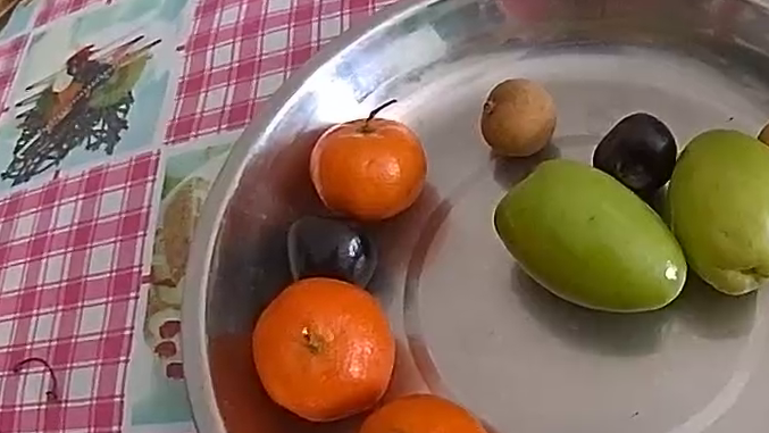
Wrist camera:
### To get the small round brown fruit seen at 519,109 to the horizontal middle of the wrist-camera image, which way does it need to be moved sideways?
Left.

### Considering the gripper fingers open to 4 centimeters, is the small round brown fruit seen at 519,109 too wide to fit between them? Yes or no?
No.

